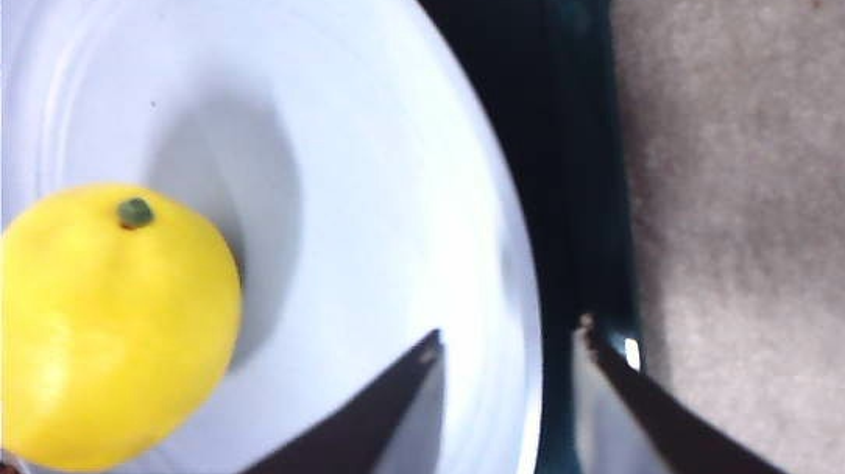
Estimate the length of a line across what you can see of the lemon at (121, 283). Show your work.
Real size ≈ 6.1 cm
Edges: (121, 183), (121, 462)
Apparent size = 462 − 183 = 279 px
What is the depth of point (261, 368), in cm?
18.5
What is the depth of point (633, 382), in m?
0.106
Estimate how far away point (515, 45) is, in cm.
13.8
